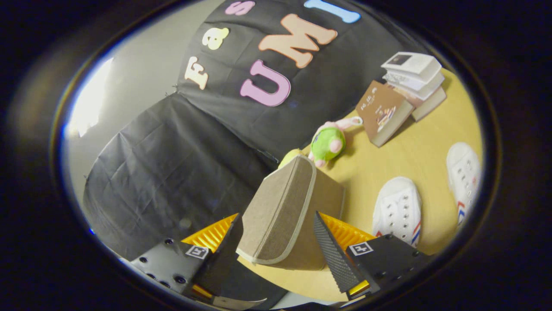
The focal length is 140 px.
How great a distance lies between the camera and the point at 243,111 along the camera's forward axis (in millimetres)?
963

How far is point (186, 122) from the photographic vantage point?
96.2 cm

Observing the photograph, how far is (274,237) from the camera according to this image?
0.186 metres

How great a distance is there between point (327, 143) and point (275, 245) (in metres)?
0.375

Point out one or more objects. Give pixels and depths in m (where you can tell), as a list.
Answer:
- brown book (383, 113): 0.295 m
- brown fabric storage box (280, 216): 0.211 m
- yellow table (427, 142)

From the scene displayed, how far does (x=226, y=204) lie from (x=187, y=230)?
1.094 ft

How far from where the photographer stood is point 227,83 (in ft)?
2.720

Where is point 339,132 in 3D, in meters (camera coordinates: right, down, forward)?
(0.198, -0.107, 0.431)

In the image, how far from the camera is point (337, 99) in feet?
2.219

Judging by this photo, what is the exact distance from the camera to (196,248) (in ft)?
0.206

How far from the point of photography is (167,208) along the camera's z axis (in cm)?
62.1

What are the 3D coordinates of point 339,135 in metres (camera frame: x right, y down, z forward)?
(0.196, -0.095, 0.425)

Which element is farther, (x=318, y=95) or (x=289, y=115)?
(x=289, y=115)

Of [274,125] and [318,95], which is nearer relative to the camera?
[318,95]

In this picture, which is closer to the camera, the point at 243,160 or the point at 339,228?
the point at 339,228

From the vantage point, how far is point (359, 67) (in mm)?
469

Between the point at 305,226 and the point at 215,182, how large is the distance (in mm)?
792

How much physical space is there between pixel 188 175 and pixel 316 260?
906 millimetres
